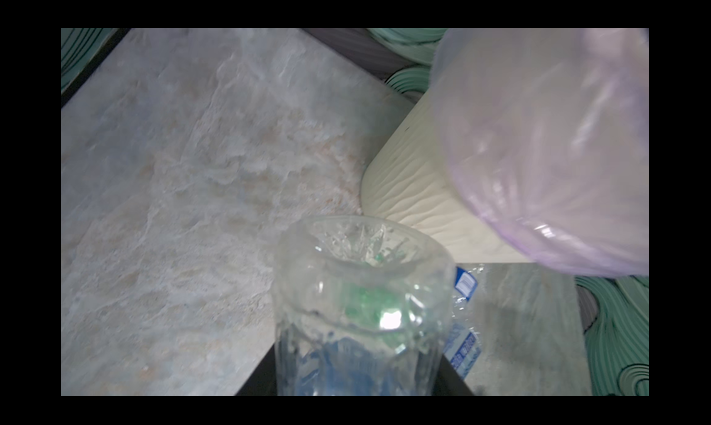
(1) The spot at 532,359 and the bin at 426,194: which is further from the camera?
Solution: The spot at 532,359.
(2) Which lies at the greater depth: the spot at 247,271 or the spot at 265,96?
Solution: The spot at 265,96.
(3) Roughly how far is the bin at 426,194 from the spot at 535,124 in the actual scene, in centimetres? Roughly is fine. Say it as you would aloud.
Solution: Eleven centimetres.
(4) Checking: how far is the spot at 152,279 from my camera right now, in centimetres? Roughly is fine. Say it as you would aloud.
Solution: Twenty-four centimetres.
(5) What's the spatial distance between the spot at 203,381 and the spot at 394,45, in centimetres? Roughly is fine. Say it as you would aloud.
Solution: Sixty-one centimetres.
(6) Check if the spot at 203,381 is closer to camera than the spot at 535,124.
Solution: No.
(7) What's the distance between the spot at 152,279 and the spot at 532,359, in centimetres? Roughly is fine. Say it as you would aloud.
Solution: Seventy-one centimetres.
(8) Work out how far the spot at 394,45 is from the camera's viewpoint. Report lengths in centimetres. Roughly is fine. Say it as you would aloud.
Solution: Forty-four centimetres.
